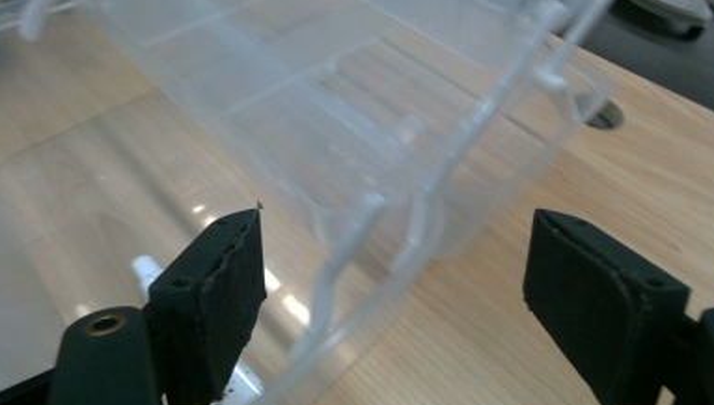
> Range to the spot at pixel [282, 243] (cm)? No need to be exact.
29 cm
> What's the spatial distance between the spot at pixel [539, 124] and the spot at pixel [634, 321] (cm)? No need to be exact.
33 cm
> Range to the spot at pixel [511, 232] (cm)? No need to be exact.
30 cm
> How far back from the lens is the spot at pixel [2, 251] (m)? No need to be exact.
0.28 m
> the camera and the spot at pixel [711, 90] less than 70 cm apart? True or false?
true
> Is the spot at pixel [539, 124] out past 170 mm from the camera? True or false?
true
